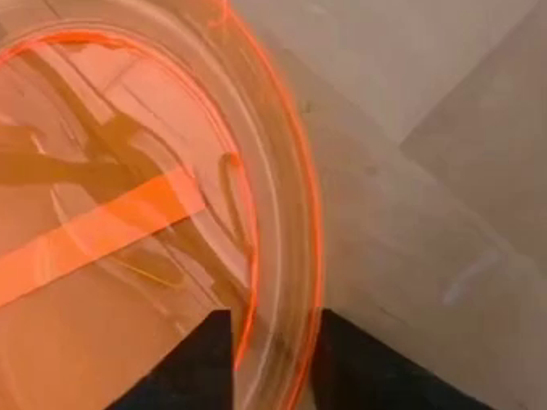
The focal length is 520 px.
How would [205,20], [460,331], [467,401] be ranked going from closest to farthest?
[467,401], [460,331], [205,20]

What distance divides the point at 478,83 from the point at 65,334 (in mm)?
106

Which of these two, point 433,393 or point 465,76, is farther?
point 465,76

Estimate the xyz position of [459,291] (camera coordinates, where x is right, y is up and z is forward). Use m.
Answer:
(0.034, -0.016, 0.100)

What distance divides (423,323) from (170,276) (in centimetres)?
5.3

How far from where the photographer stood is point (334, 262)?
10.6cm

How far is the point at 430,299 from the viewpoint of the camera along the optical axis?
0.332 ft

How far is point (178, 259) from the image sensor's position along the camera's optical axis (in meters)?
0.114

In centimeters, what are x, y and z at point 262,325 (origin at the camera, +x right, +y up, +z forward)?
(-0.3, -2.5, 10.7)

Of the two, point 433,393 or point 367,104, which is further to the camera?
point 367,104

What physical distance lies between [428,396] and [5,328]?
108mm

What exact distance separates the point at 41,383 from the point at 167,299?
4.2 centimetres

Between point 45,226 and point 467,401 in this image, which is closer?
point 467,401

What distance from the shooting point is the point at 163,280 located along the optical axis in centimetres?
11.5

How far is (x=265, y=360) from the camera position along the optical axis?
106 mm

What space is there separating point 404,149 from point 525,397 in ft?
0.166

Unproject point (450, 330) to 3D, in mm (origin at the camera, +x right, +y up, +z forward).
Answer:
(33, -24, 99)

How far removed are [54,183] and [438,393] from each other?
0.331 ft

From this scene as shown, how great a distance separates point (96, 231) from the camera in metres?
0.122

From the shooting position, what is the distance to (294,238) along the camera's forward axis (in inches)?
4.26

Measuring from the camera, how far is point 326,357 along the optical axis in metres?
0.091

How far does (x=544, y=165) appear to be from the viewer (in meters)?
0.099

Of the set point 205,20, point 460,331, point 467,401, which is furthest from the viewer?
point 205,20
